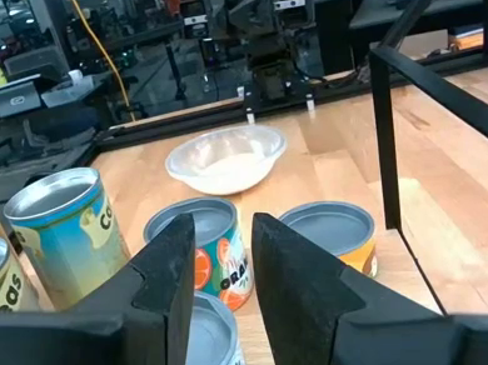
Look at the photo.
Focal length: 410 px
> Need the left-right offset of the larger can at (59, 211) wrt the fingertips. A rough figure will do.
9 cm to the left, approximately.
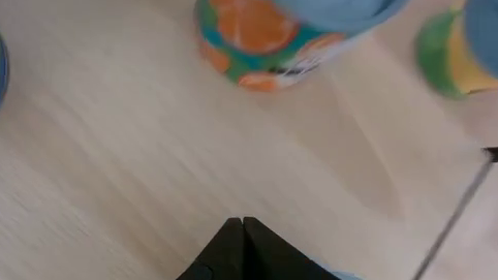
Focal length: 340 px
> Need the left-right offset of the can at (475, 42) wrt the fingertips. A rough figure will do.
16 cm to the right, approximately.
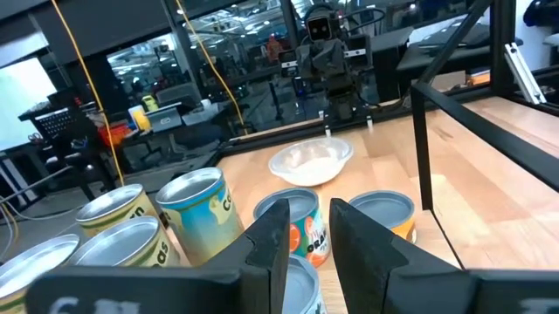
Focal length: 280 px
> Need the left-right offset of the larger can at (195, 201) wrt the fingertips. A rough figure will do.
9 cm to the left, approximately.
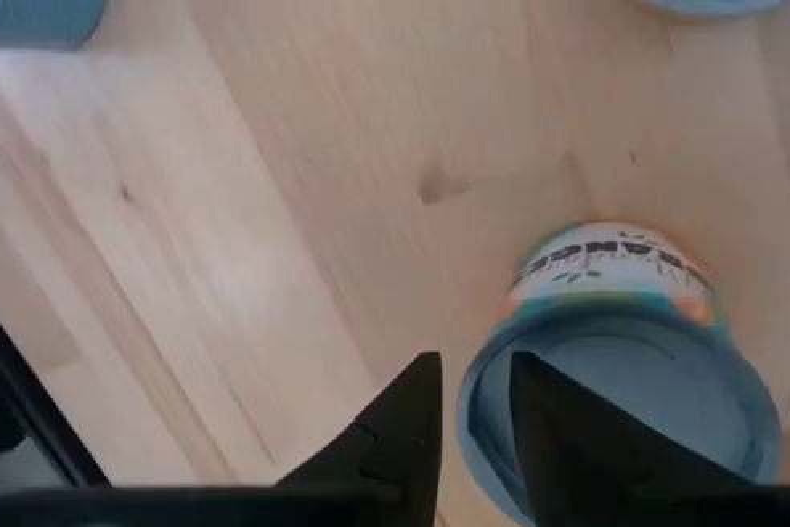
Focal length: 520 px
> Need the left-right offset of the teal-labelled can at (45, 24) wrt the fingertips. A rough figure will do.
13 cm to the left, approximately.
